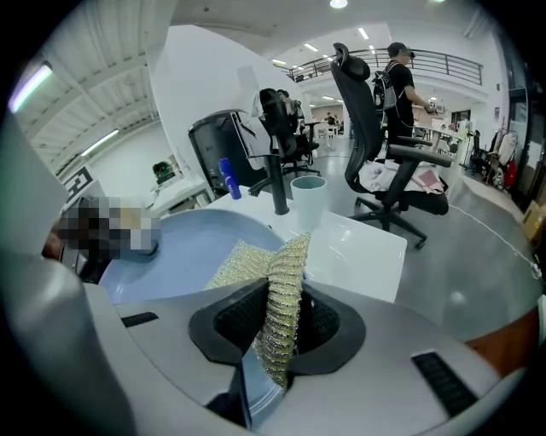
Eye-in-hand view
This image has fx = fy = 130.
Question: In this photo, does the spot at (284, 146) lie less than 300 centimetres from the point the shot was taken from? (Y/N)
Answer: Y

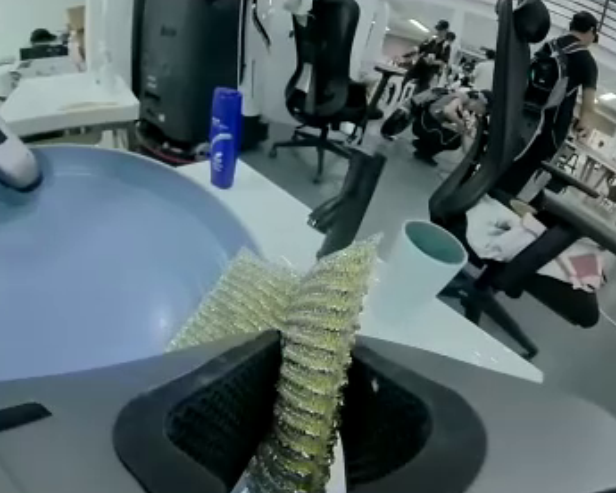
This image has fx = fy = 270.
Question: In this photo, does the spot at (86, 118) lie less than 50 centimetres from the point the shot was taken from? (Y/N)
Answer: N

